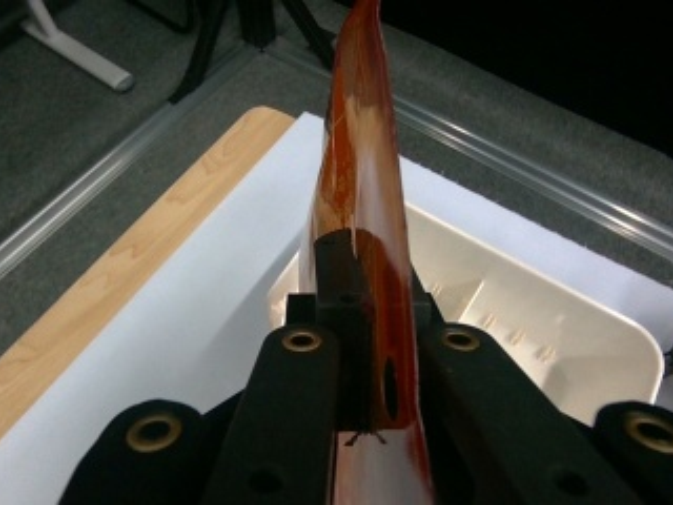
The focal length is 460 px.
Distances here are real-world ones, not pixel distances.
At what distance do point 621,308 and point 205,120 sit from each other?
1.195m

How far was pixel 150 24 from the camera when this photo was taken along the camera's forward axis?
151.0 cm

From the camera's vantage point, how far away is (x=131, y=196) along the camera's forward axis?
1.186 m

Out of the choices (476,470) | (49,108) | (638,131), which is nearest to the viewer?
(476,470)

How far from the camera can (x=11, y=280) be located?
1059mm

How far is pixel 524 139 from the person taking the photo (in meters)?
1.320

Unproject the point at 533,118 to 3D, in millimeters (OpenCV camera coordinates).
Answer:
(572, -390, 1360)

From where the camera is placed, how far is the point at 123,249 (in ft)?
1.450

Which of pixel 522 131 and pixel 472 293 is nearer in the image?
pixel 472 293

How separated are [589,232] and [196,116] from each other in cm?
111.8

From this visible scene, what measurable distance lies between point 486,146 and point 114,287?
1.136 metres

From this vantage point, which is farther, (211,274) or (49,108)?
(49,108)

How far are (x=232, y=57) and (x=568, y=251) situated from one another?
131.0 centimetres

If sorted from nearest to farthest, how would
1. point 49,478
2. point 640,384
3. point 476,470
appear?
point 476,470 → point 640,384 → point 49,478

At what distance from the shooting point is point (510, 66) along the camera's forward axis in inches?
48.05

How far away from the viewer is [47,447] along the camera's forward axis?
33.8 centimetres

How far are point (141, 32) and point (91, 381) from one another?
1479mm

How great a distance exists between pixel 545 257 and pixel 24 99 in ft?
5.041

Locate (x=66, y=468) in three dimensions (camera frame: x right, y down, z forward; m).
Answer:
(-0.205, 0.163, 0.332)

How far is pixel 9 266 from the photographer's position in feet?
3.517

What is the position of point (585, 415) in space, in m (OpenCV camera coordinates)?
(0.180, 0.118, 0.338)

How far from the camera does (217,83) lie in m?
1.391

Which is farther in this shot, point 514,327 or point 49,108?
point 49,108
